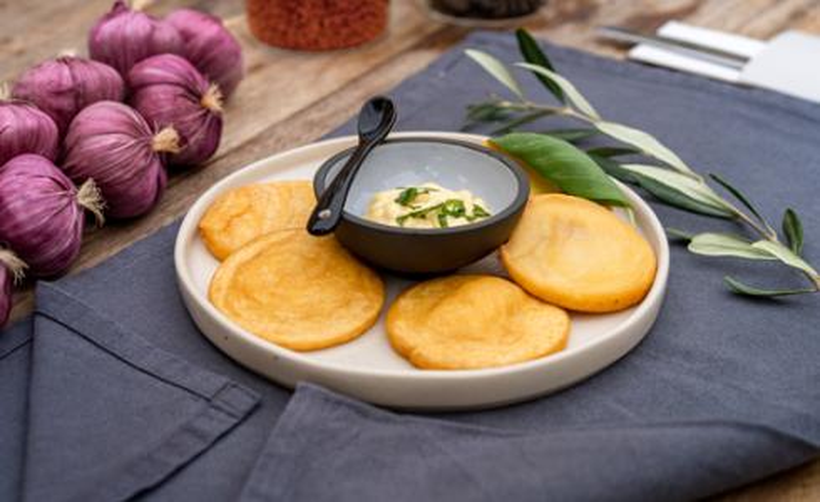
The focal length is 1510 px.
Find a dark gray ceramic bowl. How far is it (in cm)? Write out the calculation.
Pixel: (420, 171)
Opposite edges: (317, 194), (527, 194)
Size in pixels = 527 - 317 = 210 px
Physical size ≈ 11.7 cm
Distance from the camera = focal length * physical size / size in pixels = 1510 * 11.7 / 210 = 84.1 cm
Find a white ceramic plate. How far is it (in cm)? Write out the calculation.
Pixel: (375, 350)
Opposite edges: (178, 280), (633, 347)
Size in pixels = sqrt((633 - 178)^2 + (347 - 280)^2) = 460 px
Physical size ≈ 22.8 cm
Distance from the camera = focal length * physical size / size in pixels = 1510 * 22.8 / 460 = 74.8 cm
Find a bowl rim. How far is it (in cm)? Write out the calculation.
Pixel: (435, 231)
Opposite edges: (313, 189), (529, 191)
Size in pixels = sqrt((529 - 313)^2 + (191 - 189)^2) = 216 px
Physical size ≈ 11.4 cm
Distance from the camera = focal length * physical size / size in pixels = 1510 * 11.4 / 216 = 79.7 cm
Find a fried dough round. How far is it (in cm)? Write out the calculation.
Pixel: (474, 323)
Opposite edges: (387, 322), (568, 327)
Size in pixels = sqrt((568 - 387)^2 + (327 - 322)^2) = 181 px
Physical size ≈ 9.1 cm
Distance from the camera = focal length * physical size / size in pixels = 1510 * 9.1 / 181 = 75.9 cm
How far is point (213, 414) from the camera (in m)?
0.741
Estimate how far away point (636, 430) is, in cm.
70.0
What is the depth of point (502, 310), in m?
0.771
